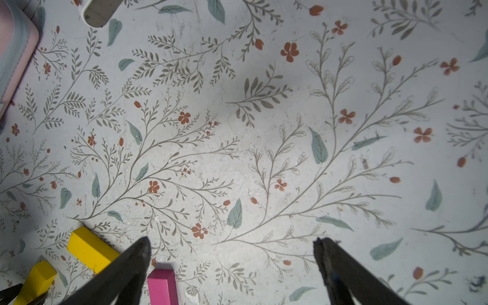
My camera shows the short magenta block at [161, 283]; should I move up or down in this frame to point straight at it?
down
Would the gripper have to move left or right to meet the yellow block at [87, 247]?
left
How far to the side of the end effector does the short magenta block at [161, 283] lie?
left 91 mm
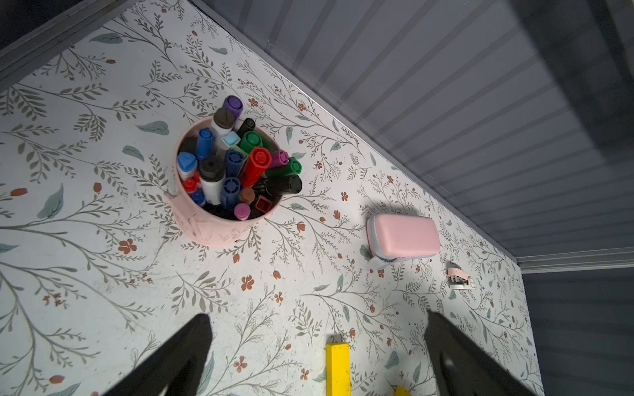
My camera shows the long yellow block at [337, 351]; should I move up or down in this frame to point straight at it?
down
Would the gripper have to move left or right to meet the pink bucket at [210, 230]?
left
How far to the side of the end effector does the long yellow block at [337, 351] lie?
right 28 mm
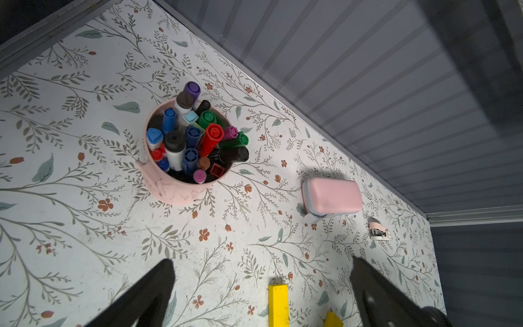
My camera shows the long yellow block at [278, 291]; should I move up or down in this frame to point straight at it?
down
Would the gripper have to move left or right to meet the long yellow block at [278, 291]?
right
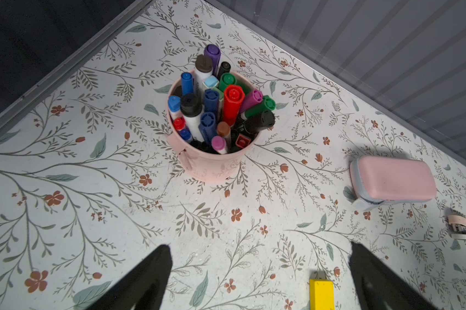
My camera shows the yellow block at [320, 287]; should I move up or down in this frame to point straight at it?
down
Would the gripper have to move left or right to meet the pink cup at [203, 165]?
left
